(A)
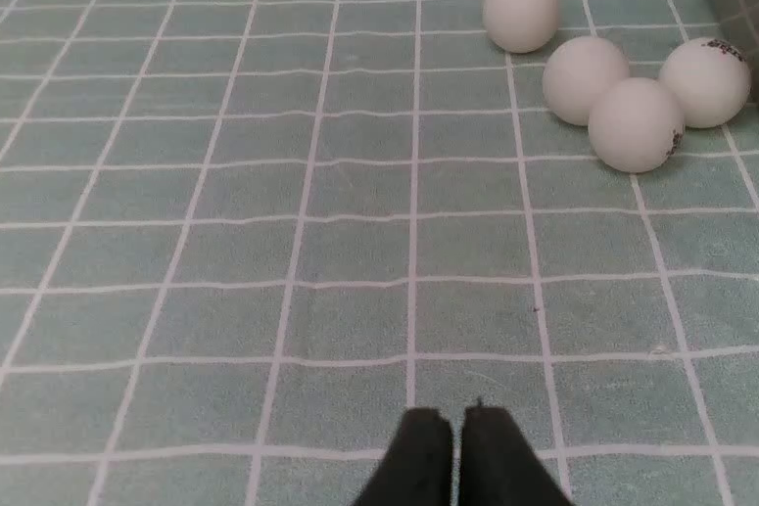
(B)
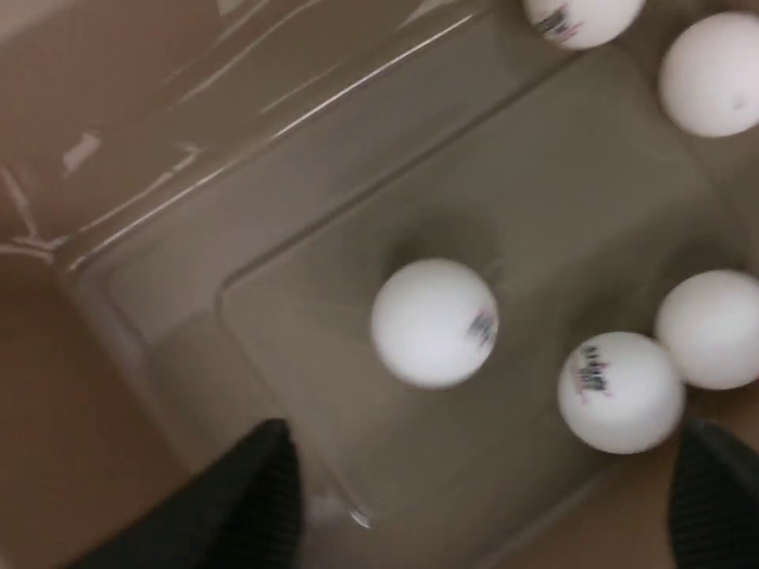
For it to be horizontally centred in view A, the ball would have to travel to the left.
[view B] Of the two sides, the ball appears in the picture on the right.
